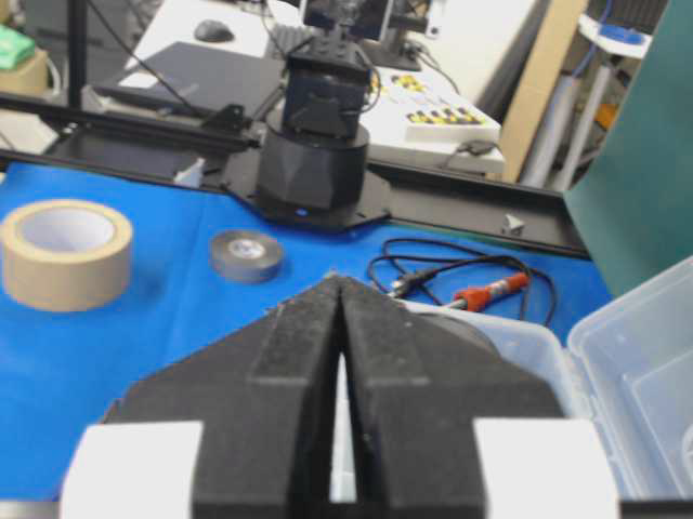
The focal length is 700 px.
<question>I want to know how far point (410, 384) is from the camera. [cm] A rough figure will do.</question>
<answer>roughly 8 centimeters</answer>
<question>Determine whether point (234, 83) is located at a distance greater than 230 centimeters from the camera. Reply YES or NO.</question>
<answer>NO</answer>
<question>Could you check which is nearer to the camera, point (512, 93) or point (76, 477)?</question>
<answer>point (76, 477)</answer>
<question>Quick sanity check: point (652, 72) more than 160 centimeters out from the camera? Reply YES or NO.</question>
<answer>NO</answer>
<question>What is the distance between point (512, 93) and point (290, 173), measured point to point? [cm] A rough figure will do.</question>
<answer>roughly 210 centimeters</answer>
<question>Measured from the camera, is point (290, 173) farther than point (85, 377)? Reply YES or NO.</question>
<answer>YES</answer>
